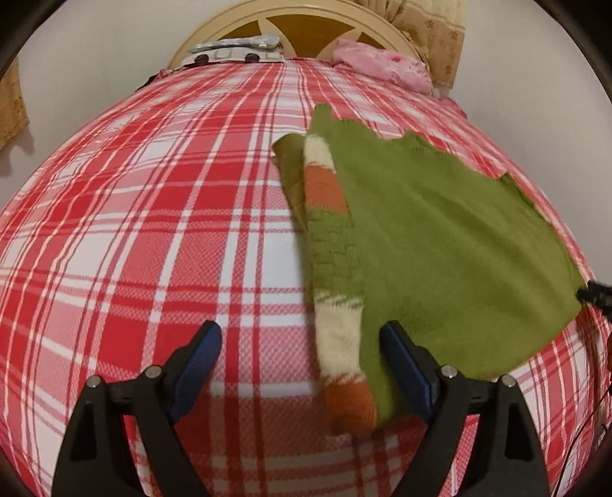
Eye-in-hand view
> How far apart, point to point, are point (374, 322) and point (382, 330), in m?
0.006 m.
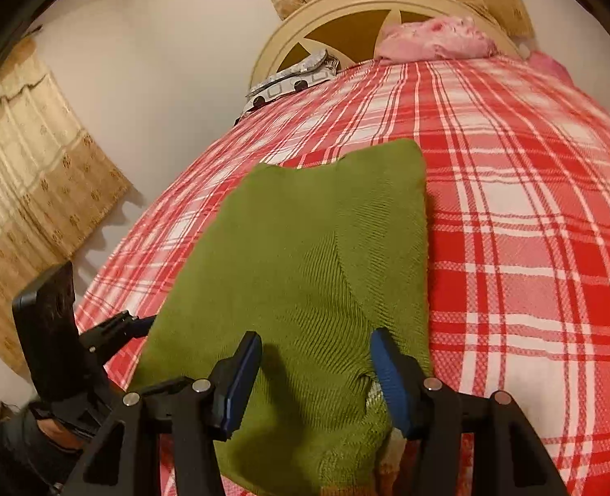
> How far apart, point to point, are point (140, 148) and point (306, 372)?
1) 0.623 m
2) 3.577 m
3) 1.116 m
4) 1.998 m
4
